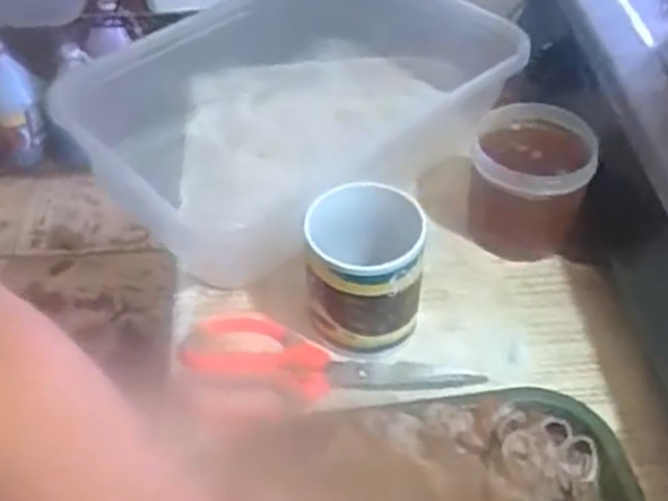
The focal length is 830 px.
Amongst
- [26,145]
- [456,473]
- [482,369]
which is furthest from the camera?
[26,145]

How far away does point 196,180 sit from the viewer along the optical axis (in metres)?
0.750

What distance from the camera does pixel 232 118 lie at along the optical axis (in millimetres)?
779

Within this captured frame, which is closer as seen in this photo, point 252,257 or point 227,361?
point 227,361

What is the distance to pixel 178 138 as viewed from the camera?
783 millimetres

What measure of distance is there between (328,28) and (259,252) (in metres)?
0.291

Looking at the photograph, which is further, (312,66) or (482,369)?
(312,66)

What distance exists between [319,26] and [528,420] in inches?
19.24

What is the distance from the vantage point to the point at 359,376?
1.927 ft

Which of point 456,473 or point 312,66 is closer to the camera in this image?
point 456,473

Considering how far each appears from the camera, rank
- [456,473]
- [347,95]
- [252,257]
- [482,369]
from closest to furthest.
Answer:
[456,473] < [482,369] < [252,257] < [347,95]

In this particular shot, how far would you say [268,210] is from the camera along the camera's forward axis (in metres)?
0.715

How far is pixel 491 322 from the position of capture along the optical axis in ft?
2.009

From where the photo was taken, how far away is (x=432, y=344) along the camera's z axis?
0.600m

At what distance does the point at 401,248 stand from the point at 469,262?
13.9 cm

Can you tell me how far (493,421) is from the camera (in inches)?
20.70

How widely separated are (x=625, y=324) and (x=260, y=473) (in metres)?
0.285

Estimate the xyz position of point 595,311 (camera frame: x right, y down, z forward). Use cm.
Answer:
(18.9, 4.3, 62.3)

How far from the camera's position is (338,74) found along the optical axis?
0.845 metres

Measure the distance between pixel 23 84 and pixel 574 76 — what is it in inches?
56.20

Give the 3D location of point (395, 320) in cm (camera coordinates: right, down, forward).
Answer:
(4.0, 4.7, 56.6)

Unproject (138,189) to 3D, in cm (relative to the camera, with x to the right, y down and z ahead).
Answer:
(-14.9, -4.6, 61.9)

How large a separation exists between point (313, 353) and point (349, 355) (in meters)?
0.026
